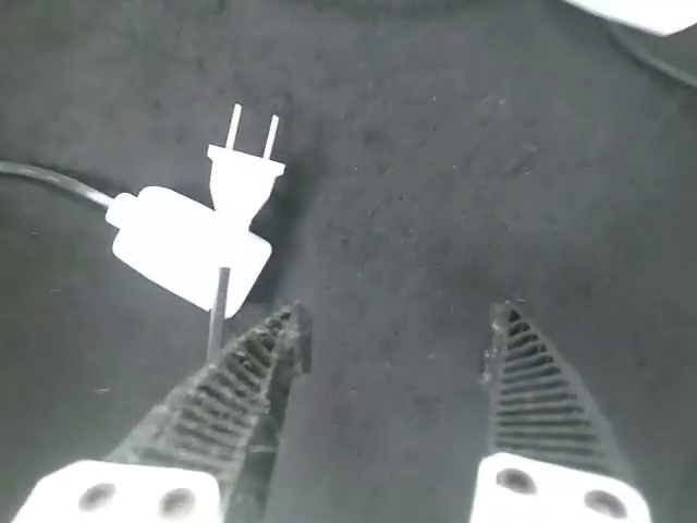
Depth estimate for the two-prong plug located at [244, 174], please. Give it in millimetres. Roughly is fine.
170

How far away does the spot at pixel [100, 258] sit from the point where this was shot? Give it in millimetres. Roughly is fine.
194

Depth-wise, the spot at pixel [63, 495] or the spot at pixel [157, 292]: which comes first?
spot at pixel [63, 495]

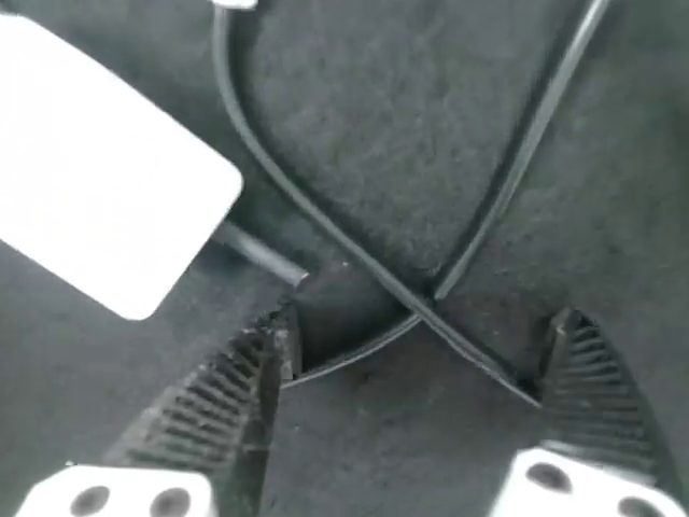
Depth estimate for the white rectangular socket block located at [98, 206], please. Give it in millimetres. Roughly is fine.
89

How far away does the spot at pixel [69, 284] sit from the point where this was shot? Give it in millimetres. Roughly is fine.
118

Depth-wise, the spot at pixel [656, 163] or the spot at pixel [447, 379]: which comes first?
spot at pixel [656, 163]

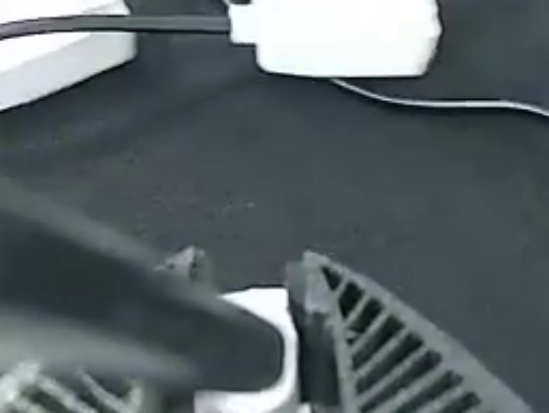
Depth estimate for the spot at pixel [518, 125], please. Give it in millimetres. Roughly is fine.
268

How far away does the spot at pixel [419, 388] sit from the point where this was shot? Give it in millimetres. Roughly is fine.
102

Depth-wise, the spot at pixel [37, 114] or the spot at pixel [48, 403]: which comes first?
spot at pixel [48, 403]

